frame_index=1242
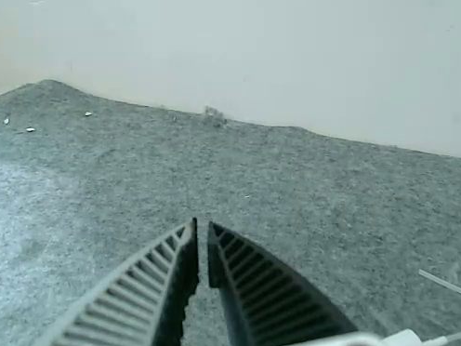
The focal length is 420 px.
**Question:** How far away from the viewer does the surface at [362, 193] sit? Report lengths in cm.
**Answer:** About 43.6 centimeters from the camera.

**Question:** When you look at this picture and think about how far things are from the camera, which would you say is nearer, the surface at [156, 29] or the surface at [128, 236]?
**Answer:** The surface at [128, 236] is nearer the lens.

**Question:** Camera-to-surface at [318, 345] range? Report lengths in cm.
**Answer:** The camera is 7.5 centimeters from the surface at [318, 345].

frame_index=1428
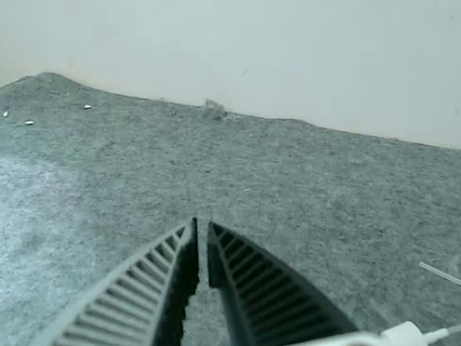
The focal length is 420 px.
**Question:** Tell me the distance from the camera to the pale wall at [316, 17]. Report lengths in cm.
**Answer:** The pale wall at [316, 17] sits about 45.4 centimeters away.

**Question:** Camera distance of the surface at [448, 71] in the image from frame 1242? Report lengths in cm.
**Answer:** Estimated at 45.0 centimeters.

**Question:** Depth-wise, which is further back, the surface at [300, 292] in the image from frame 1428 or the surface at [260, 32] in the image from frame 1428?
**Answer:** The surface at [260, 32] in the image from frame 1428 is deeper.

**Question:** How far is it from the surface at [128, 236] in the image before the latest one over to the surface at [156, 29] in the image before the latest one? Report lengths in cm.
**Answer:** The distance is about 26.5 centimeters.

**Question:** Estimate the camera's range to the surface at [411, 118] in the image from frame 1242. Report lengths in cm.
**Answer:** 49.5 centimeters, roughly.

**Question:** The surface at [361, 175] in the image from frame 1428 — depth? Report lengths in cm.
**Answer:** Looks like 45.0 centimeters.

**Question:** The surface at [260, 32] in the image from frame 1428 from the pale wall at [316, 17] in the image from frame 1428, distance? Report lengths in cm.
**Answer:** roughly 6.6 centimeters

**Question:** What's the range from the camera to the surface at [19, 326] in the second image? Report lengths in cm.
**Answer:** Maybe 31.4 centimeters.

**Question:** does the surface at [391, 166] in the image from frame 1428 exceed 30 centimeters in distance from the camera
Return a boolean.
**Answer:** true

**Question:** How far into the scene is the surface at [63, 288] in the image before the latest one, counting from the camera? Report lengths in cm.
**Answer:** Somewhere near 34.2 centimeters.

